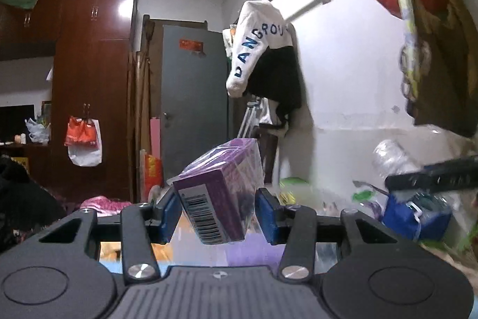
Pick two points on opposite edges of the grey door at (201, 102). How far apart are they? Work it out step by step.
True span: about 73.4 cm
Edge pixels: (161, 102), (227, 102)
Apparent span = 227 - 161 = 66 px
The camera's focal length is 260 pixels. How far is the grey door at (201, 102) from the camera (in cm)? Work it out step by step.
Distance = focal length * true span / apparent span = 260 * 73.4 / 66 = 289.2 cm
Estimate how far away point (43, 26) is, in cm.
199.5
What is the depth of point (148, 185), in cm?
252.9
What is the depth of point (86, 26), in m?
2.12
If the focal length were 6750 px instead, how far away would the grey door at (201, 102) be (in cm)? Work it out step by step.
Distance = focal length * true span / apparent span = 6750 * 73.4 / 66 = 7506.8 cm
